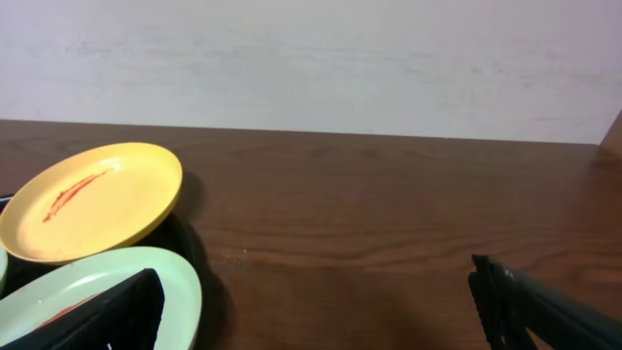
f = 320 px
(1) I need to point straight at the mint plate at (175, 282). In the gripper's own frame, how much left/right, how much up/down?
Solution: Left 11.2 centimetres, down 12.0 centimetres
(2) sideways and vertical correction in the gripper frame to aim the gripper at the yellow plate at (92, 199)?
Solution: Left 25.2 centimetres, down 10.7 centimetres
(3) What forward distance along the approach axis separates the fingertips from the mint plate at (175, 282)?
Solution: 12.8 centimetres
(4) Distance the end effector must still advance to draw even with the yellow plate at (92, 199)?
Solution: 24.4 centimetres
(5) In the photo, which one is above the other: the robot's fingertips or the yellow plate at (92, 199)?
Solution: The yellow plate at (92, 199)
